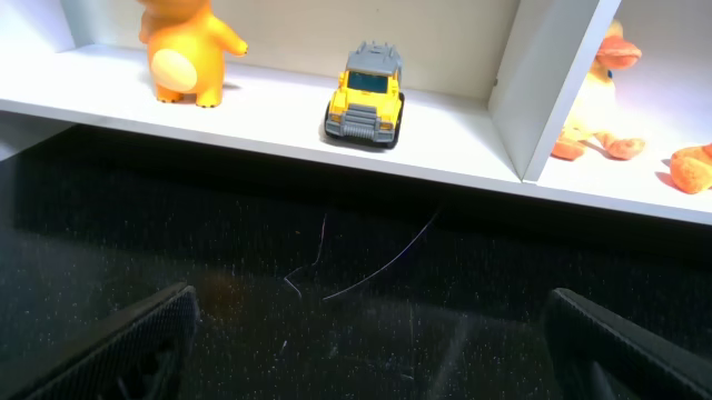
Query: whats closer to the camera the spot at pixel [200, 221] or the spot at pixel [483, 335]
Result: the spot at pixel [483, 335]
Query: Give me the depth of the spot at pixel [414, 72]. Give it in metres.
Result: 0.438 m
Query: Depth reading at the spot at pixel [680, 211] (metres)?
Result: 0.280 m
Query: What distance separates the spot at pixel [408, 143] from the truck at [367, 95] (metres)?
Result: 0.065 m
Query: distance camera the truck at [367, 95]
Give it in metres.
Result: 0.284 m
Query: Can you measure the spot at pixel [200, 221] to the spot at pixel [130, 116] (metres)?
Result: 0.112 m
Query: please estimate depth for the spot at pixel [130, 116]
Give it in metres.
Result: 0.317 m
